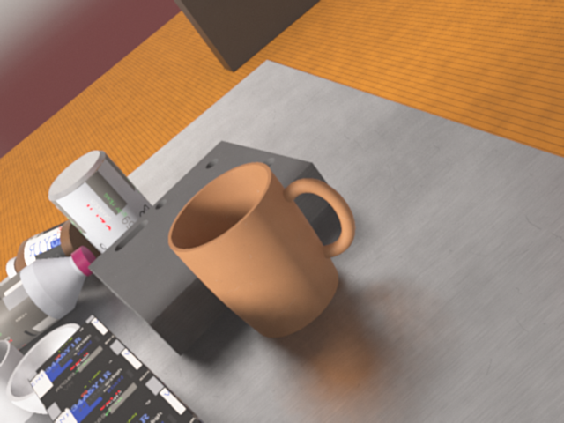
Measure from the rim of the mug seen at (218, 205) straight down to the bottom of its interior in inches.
About 3.6 in.
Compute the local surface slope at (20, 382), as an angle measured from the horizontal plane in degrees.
About 82 deg.
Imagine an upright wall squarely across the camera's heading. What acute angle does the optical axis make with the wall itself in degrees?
About 63 deg.
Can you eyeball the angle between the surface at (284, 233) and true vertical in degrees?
About 2 deg.
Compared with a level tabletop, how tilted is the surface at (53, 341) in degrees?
About 84 deg.
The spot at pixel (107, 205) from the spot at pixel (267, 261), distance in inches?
About 11.9 in.
